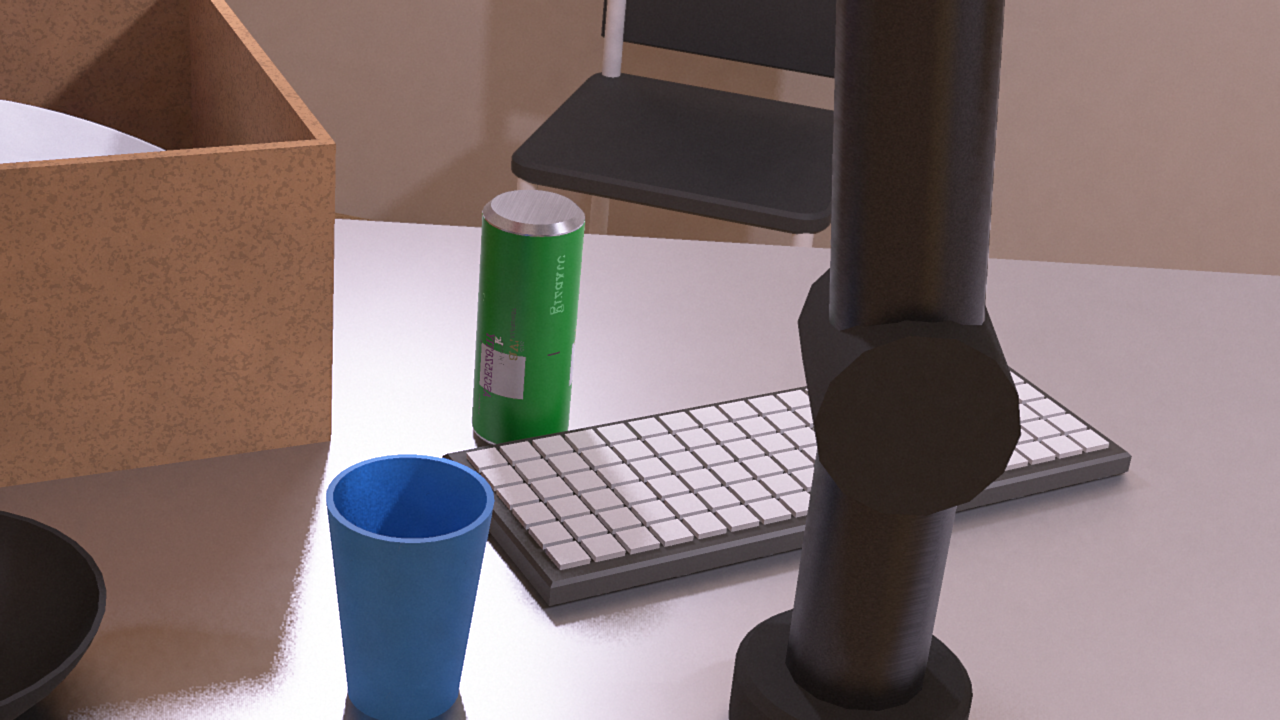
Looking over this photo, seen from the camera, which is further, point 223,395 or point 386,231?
point 386,231

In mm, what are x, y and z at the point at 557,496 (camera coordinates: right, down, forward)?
(-42, 69, 974)

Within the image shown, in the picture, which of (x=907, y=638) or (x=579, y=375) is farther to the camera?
(x=579, y=375)

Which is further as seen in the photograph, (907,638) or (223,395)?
(223,395)

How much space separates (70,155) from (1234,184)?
2.323 metres

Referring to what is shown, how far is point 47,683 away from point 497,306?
12.67 inches

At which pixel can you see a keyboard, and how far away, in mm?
[712,487], 996 mm

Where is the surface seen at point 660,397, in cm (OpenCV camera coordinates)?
(1.2, 2.2, 110.9)

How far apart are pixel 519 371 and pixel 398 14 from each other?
2393 millimetres

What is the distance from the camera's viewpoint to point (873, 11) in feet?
2.219

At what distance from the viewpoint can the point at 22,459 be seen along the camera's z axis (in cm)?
96.5

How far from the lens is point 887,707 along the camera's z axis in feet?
2.660

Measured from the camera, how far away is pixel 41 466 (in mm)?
971

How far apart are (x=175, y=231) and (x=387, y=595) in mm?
252

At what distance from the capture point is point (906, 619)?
791 mm

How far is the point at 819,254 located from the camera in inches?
51.50

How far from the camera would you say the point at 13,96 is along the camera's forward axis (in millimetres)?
1176

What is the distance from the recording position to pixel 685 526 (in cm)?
96.3
